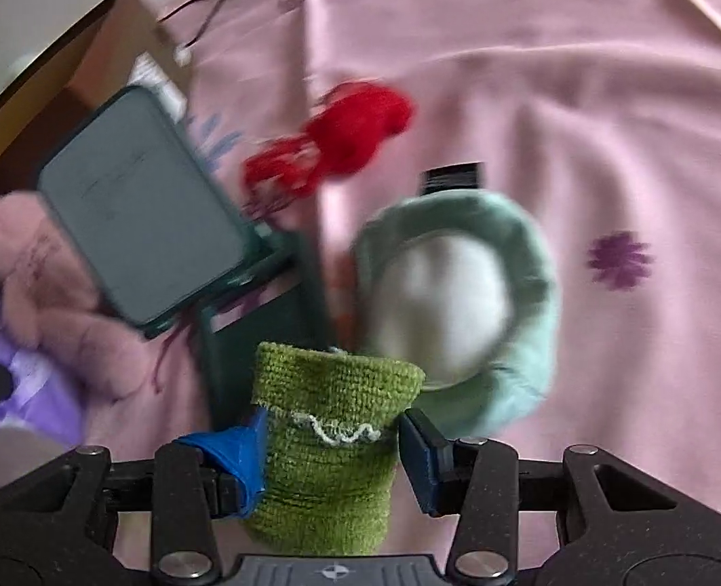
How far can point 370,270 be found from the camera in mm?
209

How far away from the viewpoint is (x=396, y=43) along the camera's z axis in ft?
0.985

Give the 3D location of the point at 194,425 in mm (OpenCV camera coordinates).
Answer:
(-77, 62, 222)

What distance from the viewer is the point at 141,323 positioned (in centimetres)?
19.1

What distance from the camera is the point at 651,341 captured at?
154 mm

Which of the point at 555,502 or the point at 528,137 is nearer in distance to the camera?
the point at 555,502

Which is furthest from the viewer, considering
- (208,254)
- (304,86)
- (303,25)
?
(303,25)

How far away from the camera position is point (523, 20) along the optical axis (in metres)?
0.261

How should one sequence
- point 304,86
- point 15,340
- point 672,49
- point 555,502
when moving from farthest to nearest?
point 304,86, point 15,340, point 672,49, point 555,502

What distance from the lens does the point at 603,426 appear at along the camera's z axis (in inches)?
5.87

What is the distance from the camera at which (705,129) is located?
17.8 centimetres

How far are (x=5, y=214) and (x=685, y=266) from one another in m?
0.339

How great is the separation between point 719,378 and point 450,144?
0.161 meters

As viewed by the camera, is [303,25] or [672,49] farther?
[303,25]

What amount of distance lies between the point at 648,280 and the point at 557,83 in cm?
11.6

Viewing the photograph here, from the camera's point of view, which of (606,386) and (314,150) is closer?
(606,386)

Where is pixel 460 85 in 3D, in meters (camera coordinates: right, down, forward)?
(0.054, -0.111, 0.252)

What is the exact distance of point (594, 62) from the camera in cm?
21.7

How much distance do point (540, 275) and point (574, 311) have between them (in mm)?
20

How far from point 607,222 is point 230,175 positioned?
0.224 m

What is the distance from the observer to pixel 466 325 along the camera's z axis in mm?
171

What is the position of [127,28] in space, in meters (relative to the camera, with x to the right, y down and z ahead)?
(-0.179, -0.207, 0.325)

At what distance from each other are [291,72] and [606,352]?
282 mm
